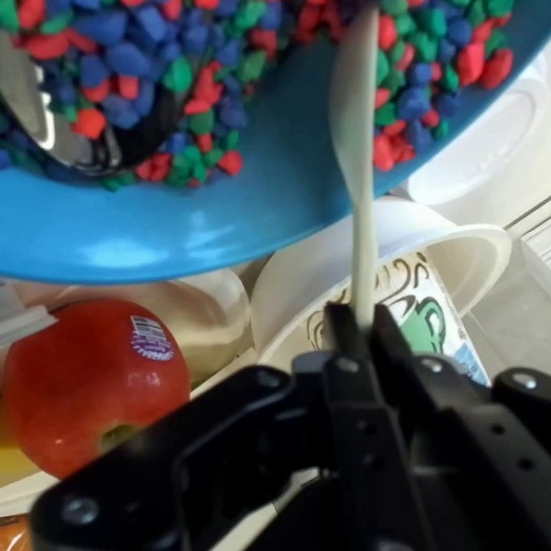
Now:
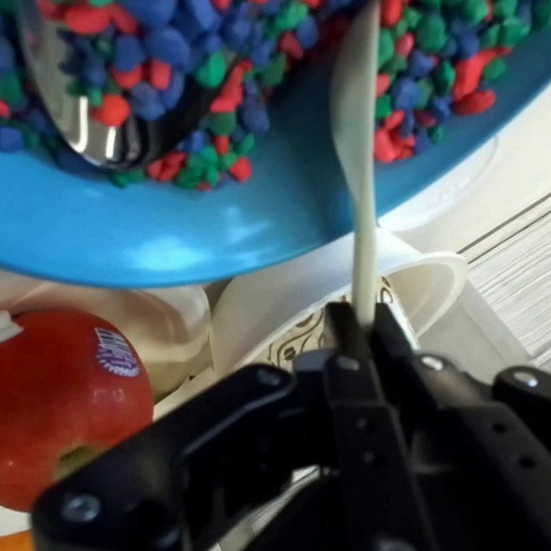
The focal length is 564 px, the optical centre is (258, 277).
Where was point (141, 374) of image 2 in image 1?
[176, 357]
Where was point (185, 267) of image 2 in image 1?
[179, 261]
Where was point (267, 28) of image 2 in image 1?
[229, 29]
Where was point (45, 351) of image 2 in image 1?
[83, 339]
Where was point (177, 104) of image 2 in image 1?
[150, 110]
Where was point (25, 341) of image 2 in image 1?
[65, 330]
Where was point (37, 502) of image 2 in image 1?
on the gripper
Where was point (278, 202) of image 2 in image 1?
[272, 191]
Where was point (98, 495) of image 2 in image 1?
on the gripper
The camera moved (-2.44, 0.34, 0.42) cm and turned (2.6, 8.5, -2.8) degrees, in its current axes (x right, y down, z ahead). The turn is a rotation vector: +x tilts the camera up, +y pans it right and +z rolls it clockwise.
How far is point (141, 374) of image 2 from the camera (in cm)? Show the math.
Match in image 1: (176, 357)
Lens distortion: small
With the camera's turn undone = (176, 357) rotated by (-2.6, -8.5, 2.8) degrees = (82, 380)
Shift in x = 82 - 141 = -59 px
Pixels from centre = 82 - 258 = -176 px
Depth = (focal length · move right - pixels from centre · move ahead) / shift = (564 · (-2.44) - (-176) · 0.42) / (-59) = (-1376.16 - (-73.92)) / (-59) = -1302.24 / (-59) = 22.1 cm
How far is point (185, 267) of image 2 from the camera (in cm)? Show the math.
Match in image 1: (179, 261)
Lens distortion: small
With the camera's turn undone = (179, 261) rotated by (-2.6, -8.5, 2.8) degrees = (92, 280)
Shift in x = 92 - 185 = -93 px
Pixels from centre = 92 - 258 = -166 px
Depth = (focal length · move right - pixels from centre · move ahead) / shift = (564 · (-2.44) - (-166) · 0.42) / (-93) = (-1376.16 - (-69.72)) / (-93) = -1306.44 / (-93) = 14.0 cm
